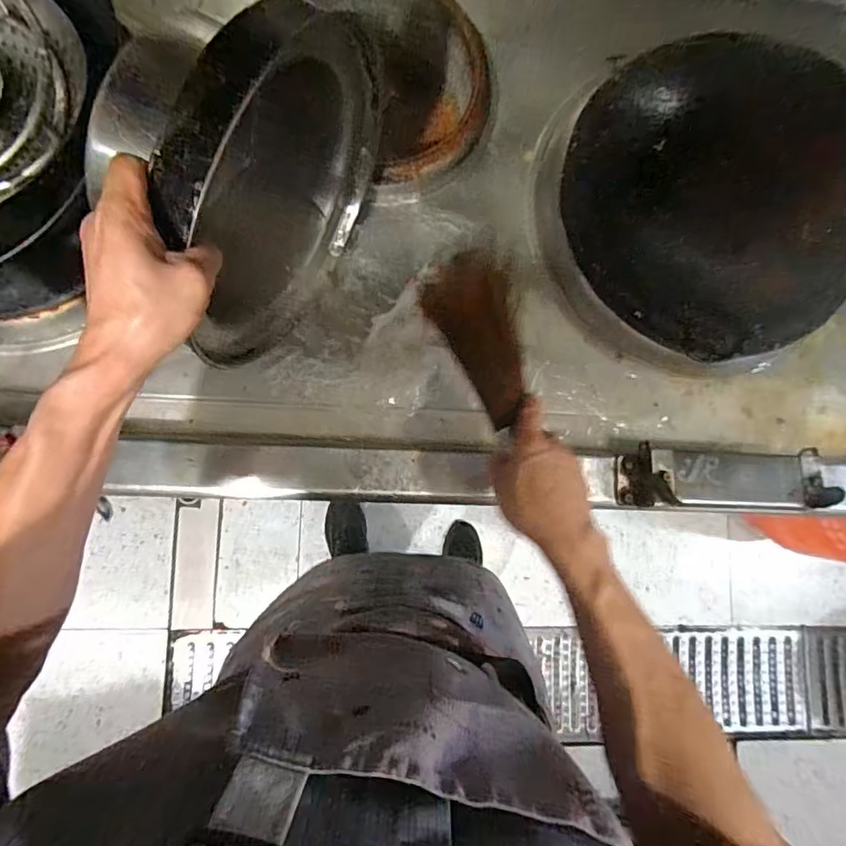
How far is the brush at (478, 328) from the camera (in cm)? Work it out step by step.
Opposite edges: (428, 275), (518, 421)
Real span across the line of sight ≈ 18.3 cm
Span in the image = √((518 − 428)² + (421 − 275)²) = 172 px
Focal length ≈ 510 px
Distance from the camera = focal length × real span ÷ span in the image = 510 × 18.3 ÷ 172 = 54.3 cm
